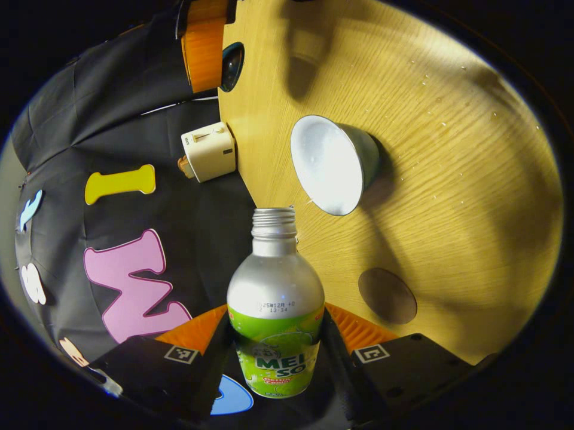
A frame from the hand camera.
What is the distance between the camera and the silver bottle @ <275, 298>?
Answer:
Roughly 8.1 centimetres from the viewpoint.
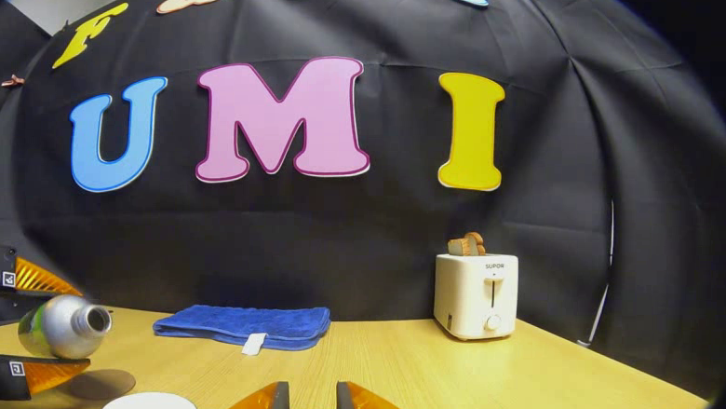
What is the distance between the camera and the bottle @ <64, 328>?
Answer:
Roughly 13.0 centimetres from the viewpoint.
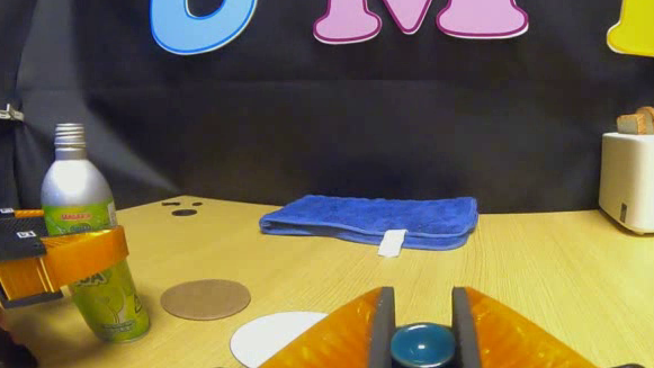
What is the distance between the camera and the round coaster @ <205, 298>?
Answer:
Roughly 36.1 centimetres from the viewpoint.
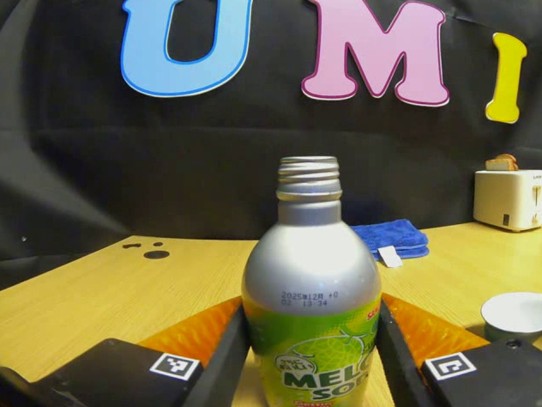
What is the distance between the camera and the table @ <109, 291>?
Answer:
Roughly 36.5 centimetres from the viewpoint.
